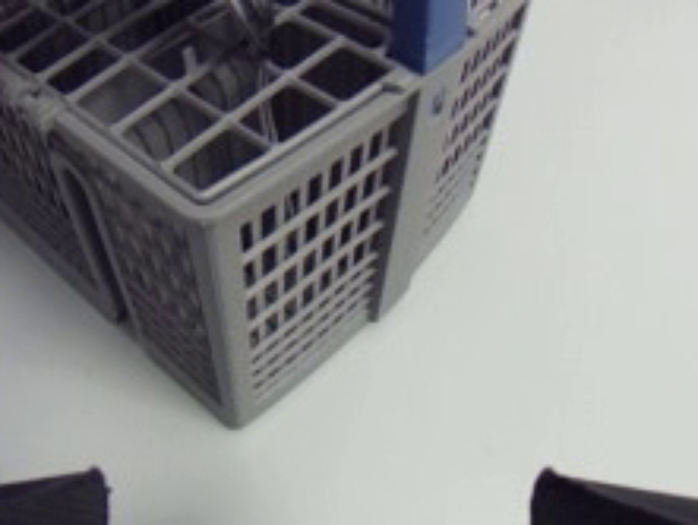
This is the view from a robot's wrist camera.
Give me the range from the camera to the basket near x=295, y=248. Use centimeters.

Around 17.7 centimeters.

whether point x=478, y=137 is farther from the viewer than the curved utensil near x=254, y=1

yes

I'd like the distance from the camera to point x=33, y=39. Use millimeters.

178 millimeters or so.

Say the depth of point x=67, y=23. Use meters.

Roughly 0.177 meters from the viewpoint.

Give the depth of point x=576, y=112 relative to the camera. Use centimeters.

Point x=576, y=112 sits about 34.3 centimeters away.

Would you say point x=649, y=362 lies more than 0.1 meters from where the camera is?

yes

